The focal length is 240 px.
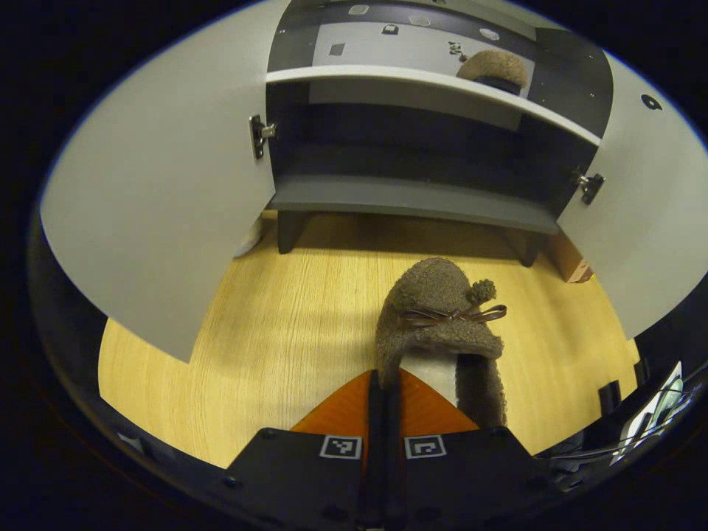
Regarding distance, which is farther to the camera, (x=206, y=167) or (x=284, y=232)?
(x=284, y=232)

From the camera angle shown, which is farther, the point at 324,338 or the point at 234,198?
the point at 324,338

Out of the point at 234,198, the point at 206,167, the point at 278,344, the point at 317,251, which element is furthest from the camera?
the point at 317,251

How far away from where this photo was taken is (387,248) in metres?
0.415

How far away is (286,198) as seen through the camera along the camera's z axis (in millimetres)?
314

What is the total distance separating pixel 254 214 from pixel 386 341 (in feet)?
0.738

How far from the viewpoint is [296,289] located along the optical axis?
0.354 metres

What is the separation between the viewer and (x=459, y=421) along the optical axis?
72mm

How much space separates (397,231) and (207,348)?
0.405 m

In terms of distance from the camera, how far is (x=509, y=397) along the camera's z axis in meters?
0.217

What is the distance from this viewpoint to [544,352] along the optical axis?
0.254 m

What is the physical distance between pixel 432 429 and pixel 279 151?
0.415 meters

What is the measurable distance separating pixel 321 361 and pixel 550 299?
41.3cm

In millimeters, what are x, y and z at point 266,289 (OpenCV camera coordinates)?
(-139, 42, 354)

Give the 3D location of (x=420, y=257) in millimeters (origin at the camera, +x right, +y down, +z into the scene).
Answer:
(116, -17, 401)

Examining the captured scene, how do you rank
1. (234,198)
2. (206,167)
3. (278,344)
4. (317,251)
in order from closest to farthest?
1. (206,167)
2. (234,198)
3. (278,344)
4. (317,251)

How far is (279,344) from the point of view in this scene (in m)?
0.291

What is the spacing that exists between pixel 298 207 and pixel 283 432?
11.75 inches

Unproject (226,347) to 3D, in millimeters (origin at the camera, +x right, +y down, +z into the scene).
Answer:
(-185, 130, 283)

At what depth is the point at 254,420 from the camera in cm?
21.3

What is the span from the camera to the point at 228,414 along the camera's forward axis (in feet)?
0.703

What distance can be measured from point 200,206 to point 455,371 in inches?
10.05

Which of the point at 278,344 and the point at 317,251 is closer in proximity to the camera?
the point at 278,344
